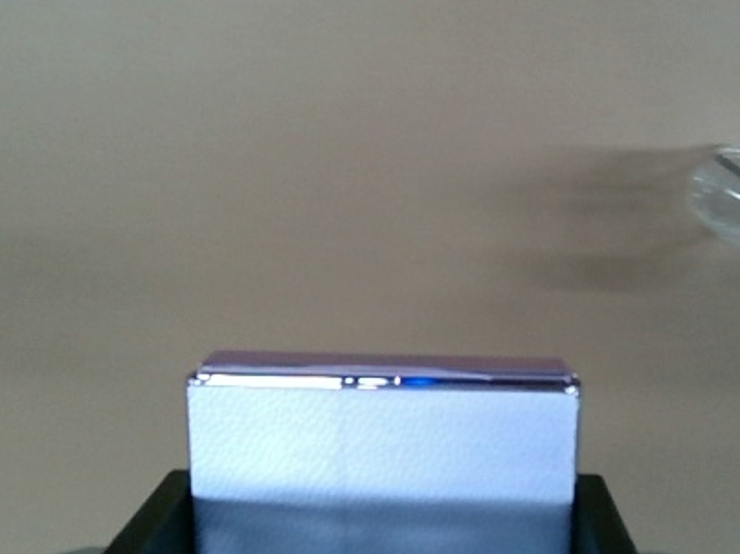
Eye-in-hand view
Q1. please estimate depth for the spot at (386, 523)
A1. approx. 14.7 cm

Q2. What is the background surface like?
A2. Plain, smooth and greyish-beige

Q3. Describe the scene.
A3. A boxy object with a pale, textured face and a shiny metallic edge is at the bottom of the view, with dark gripper parts on either side of it. Behind it is a plain greyish-beige surface. A clear, shiny object is partly visible at the right edge, with a soft shadow beside it.

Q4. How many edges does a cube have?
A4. A cube has 12 edges.

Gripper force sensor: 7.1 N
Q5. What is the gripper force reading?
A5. 7.1 N

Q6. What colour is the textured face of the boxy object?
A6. It is a pale bluish white, darker blue towards the bottom.

